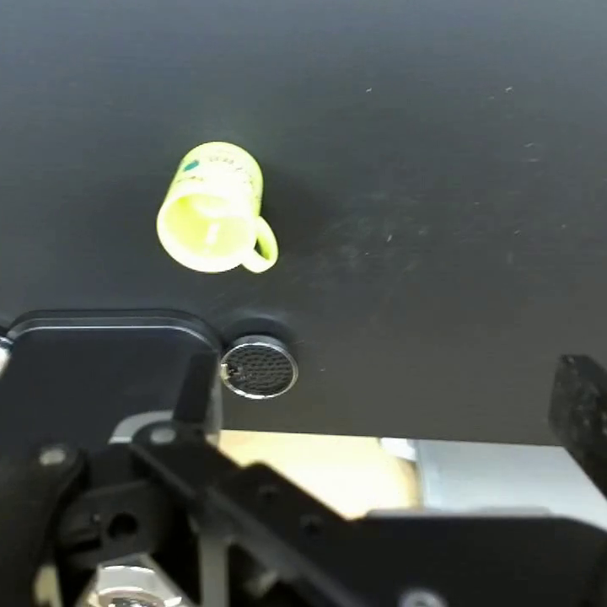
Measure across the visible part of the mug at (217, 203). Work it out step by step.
Physical size ≈ 12.4 cm
Endpoints: (217, 142), (217, 271)
Apparent size = 271 − 142 = 129 px
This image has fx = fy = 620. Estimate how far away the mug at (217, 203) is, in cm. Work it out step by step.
Distance from the camera = focal length × physical size / apparent size = 620 × 12.4 / 129 = 59.6 cm
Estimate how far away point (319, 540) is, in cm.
8.2
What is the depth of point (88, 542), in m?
0.11
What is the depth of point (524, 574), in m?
0.08
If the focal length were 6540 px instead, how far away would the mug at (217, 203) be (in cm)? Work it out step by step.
Distance from the camera = focal length × physical size / apparent size = 6540 × 12.4 / 129 = 628.7 cm
